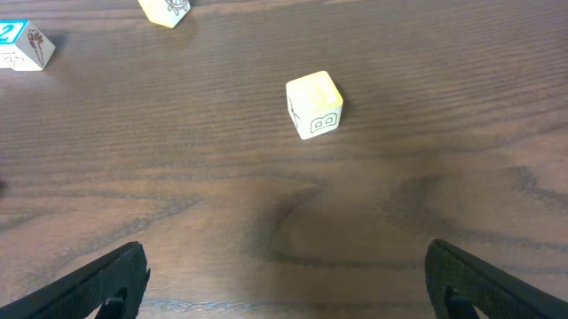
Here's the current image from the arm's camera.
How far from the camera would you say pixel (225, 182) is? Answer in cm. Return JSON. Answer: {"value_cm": 19.7}
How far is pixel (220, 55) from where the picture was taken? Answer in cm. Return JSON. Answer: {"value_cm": 25.0}
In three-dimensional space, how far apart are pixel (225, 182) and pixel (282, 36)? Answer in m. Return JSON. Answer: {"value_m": 0.143}
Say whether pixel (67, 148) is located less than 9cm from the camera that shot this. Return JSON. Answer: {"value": false}
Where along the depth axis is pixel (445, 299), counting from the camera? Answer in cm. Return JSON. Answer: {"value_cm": 8.2}
